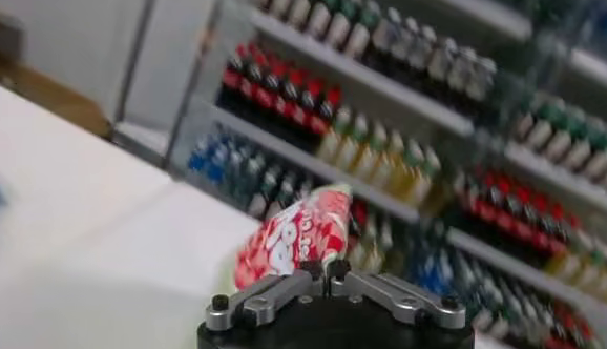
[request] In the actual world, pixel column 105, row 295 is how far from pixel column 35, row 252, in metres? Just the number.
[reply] 0.09
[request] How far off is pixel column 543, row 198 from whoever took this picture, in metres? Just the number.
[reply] 1.33
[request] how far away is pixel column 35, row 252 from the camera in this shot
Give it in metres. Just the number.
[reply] 0.36
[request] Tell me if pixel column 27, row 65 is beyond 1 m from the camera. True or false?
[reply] True.
